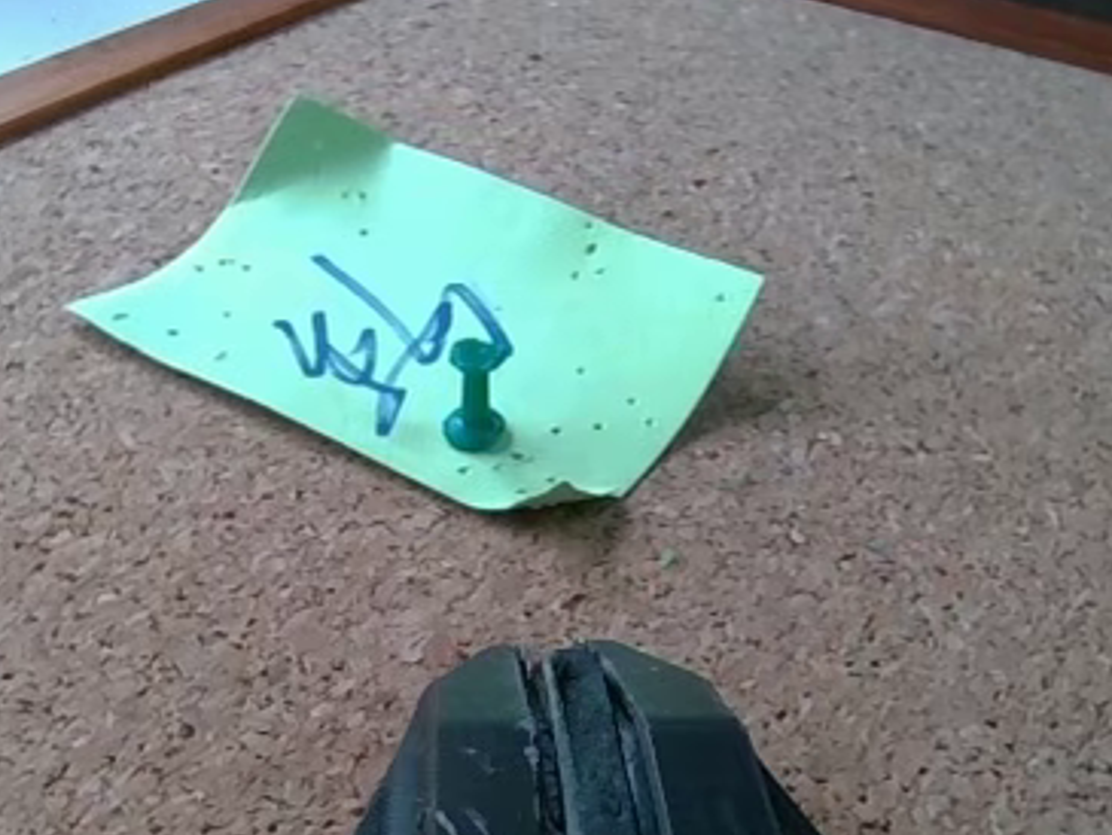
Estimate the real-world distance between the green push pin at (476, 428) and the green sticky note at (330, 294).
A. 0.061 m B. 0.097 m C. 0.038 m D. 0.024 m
C. 0.038 m
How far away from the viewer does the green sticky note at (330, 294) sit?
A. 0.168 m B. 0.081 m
A. 0.168 m
